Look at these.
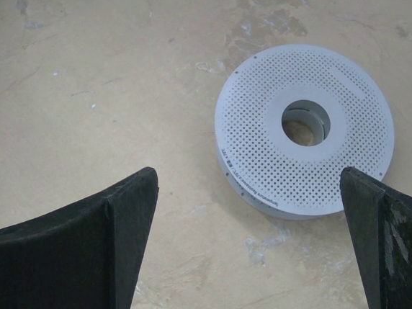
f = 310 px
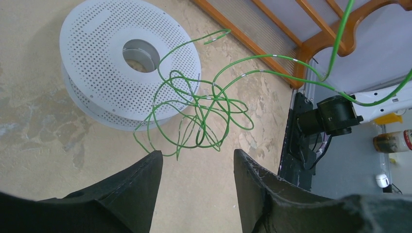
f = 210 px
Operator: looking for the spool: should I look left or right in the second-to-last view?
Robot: Right.
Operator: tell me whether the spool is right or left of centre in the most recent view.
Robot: Left.
